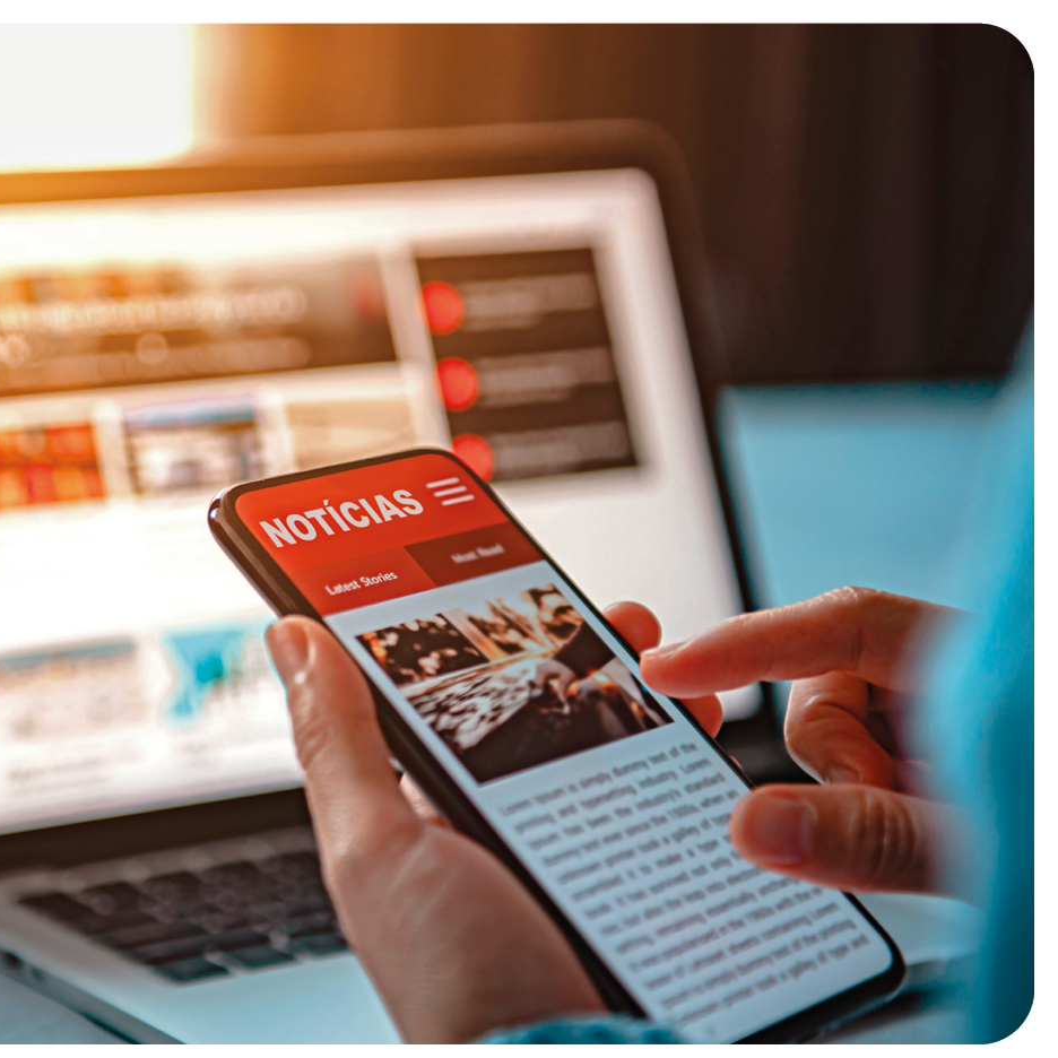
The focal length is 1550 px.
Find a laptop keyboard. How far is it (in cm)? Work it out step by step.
Position in the image: (207, 917)
Opposite edges: (25, 905), (334, 915)
Apparent span = √((334 - 25)² + (915 - 905)²) = 309 px
True span ≈ 8.8 cm
Distance from the camera = focal length × true span / apparent span = 1550 × 8.8 / 309 = 44.1 cm
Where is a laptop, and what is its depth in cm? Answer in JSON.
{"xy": [118, 460], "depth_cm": 50.3}
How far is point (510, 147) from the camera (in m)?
0.563
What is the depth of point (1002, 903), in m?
0.378
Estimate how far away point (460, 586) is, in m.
0.387
